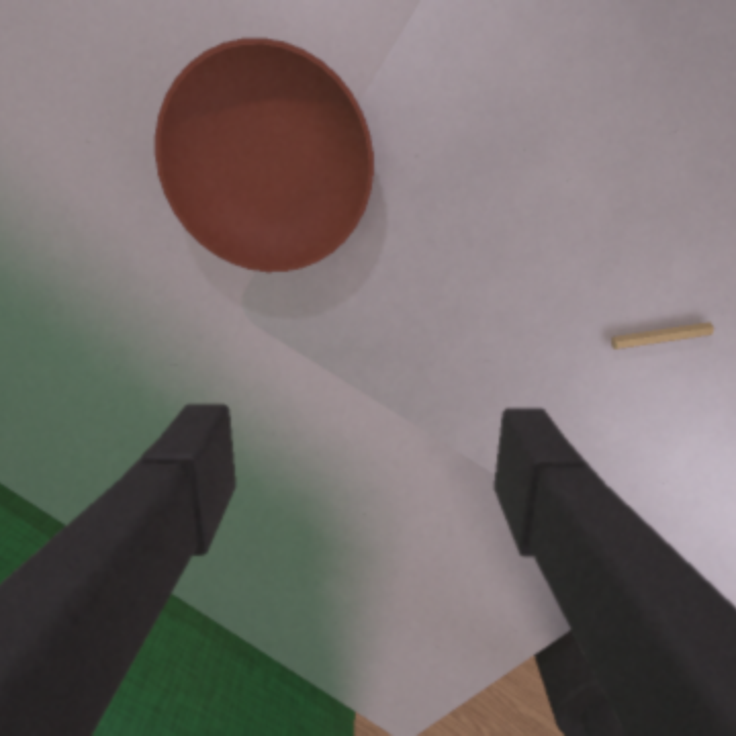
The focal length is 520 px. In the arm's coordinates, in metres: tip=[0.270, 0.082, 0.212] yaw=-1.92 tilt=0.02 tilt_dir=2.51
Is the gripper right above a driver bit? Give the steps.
Driver bit: at (661, 336)
Going straight down, the gripper lands at: (371, 264)
Gap right in the picture ≈ 0.196 m
Gap up in the picture ≈ -0.042 m
Picture right, in the arm's axes = (cos(yaw), sin(yaw)) = (cos(-1.92), sin(-1.92)) = (-0.342, -0.940)
Picture up, in the arm's axes = (-sin(yaw), cos(yaw)) = (0.940, -0.342)
Move = gap right × picture right + gap up × picture up = 0.196 × (-0.342, -0.940) + (-0.042) × (0.940, -0.342) = (-0.107, -0.170) m
New position = tip + move = (0.270, 0.082) + (-0.107, -0.170) = (0.163, -0.088) m
Length of the move = √((-0.107)² + (-0.170)²) = 0.201 m
Lined up (within 0.02 m)? 0.201 ≥ 0.02, so no
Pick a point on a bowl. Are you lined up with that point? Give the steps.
Bowl: at (264, 154)
Going straight down, the gripper lands at: (371, 264)
Gap right in the picture ≈ -0.064 m
Gap up in the picture ≈ 0.066 m
Picture right, in the arm's axes = (cos(yaw), sin(yaw)) = (cos(-1.92), sin(-1.92)) = (-0.342, -0.940)
Picture up, in the arm's axes = (-sin(yaw), cos(yaw)) = (0.940, -0.342)
Move = gap right × picture right + gap up × picture up = -0.064 × (-0.342, -0.940) + 0.066 × (0.940, -0.342) = (0.084, 0.038) m
New position = tip + move = (0.270, 0.082) + (0.084, 0.038) = (0.354, 0.120) m
Length of the move = √(0.084² + 0.038²) = 0.092 m
Lined up (within 0.02 m)? 0.092 ≥ 0.02, so no
